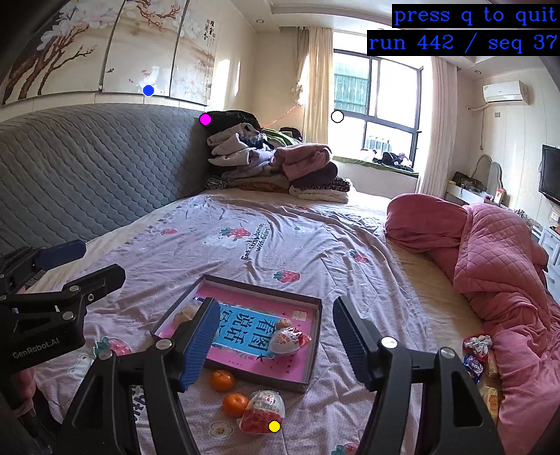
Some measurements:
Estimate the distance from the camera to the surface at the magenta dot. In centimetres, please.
136.5
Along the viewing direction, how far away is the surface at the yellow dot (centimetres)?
21.4
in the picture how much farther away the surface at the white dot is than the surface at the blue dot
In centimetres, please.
200.1
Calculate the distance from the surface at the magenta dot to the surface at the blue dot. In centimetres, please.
52.5
